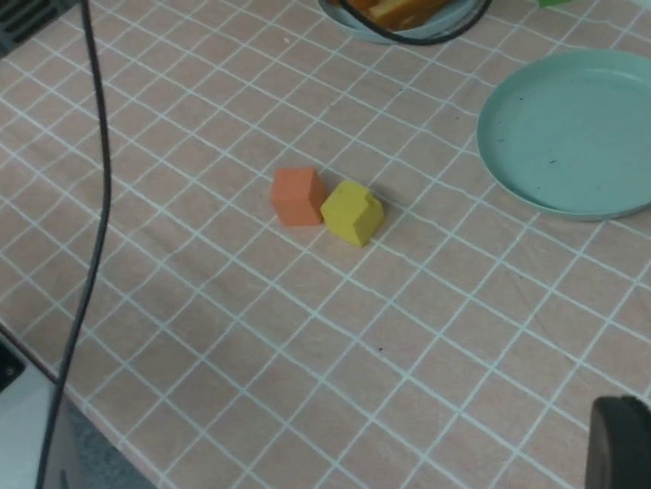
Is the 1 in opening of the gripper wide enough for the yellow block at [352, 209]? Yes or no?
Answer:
no
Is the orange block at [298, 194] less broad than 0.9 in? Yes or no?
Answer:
no
